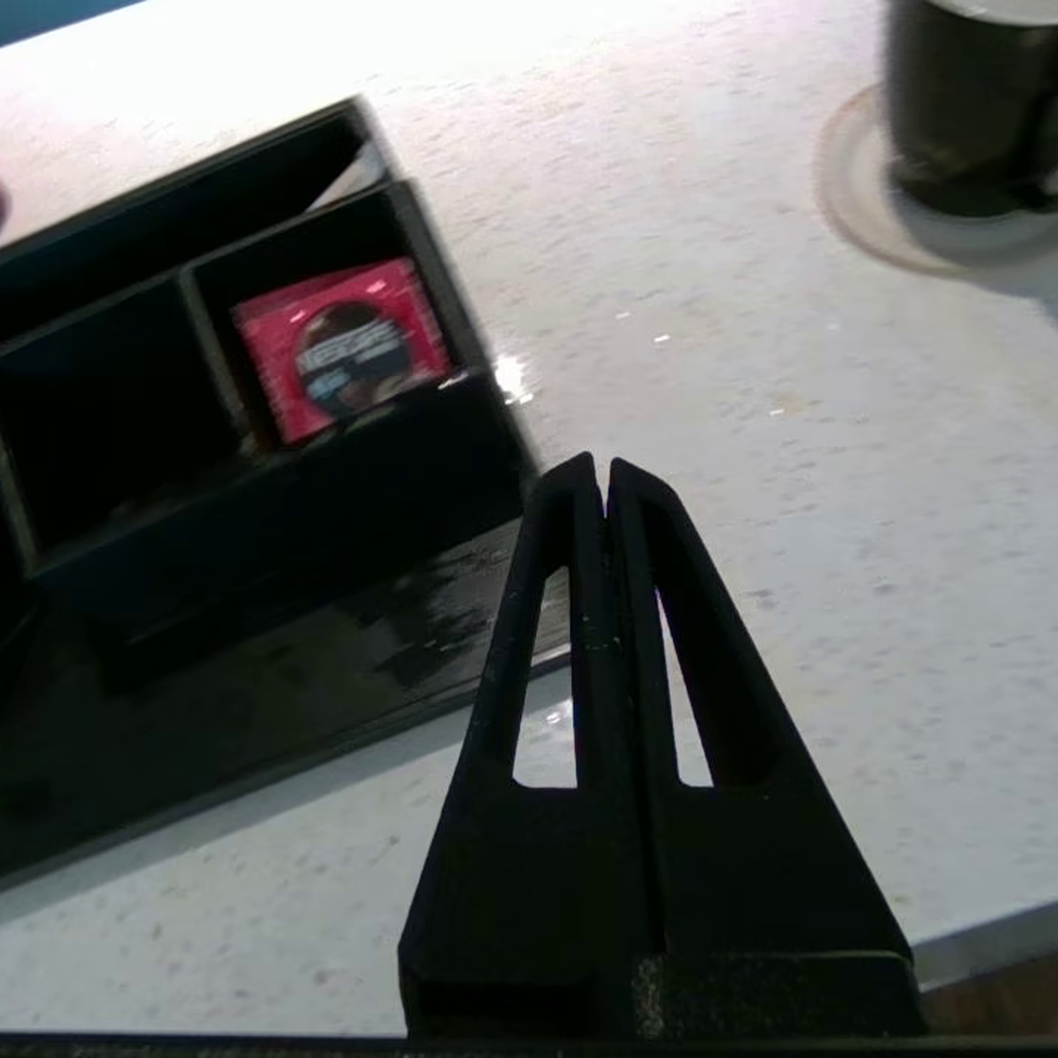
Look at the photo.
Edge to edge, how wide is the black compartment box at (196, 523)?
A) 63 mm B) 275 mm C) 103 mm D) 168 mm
D) 168 mm
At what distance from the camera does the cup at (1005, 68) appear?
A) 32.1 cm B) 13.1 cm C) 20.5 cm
A) 32.1 cm
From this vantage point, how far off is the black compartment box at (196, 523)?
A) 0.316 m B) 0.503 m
A) 0.316 m
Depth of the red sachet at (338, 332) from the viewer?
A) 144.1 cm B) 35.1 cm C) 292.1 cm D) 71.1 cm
B) 35.1 cm
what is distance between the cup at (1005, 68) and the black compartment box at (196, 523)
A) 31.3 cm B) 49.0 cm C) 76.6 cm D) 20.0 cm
A) 31.3 cm
